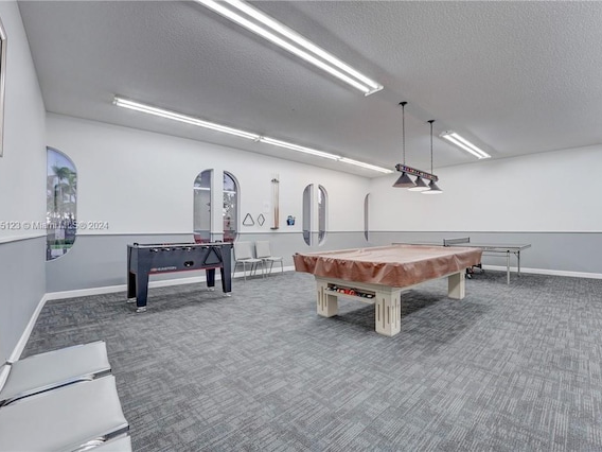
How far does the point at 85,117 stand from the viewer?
5.10 m

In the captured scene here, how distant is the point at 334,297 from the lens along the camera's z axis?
3859mm

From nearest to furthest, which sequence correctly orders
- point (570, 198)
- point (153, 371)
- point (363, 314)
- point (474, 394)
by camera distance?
point (474, 394)
point (153, 371)
point (363, 314)
point (570, 198)

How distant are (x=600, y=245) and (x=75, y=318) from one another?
32.7ft

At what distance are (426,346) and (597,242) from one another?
642 centimetres

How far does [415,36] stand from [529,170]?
20.9ft

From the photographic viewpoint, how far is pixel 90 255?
5203 mm

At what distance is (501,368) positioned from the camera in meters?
2.39

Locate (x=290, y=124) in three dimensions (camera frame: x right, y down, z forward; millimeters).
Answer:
(-169, -1843, 5224)

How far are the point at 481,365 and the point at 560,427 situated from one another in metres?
0.76

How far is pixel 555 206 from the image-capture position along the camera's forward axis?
6.74 metres

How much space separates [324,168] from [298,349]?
22.6ft

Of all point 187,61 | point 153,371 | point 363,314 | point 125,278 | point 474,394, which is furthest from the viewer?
point 125,278

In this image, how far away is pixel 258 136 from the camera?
5.82 meters

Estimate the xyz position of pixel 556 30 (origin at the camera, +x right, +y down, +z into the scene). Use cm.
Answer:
(246, -187, 265)

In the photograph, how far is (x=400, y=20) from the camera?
102 inches

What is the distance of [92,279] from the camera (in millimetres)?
5222

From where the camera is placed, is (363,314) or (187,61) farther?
(363,314)

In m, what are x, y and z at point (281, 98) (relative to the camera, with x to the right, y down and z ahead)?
(-0.27, -1.84, 4.14)

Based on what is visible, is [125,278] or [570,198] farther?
[570,198]

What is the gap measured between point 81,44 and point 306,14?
241 cm

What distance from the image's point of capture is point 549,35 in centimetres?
273

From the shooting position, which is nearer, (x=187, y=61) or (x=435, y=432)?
(x=435, y=432)
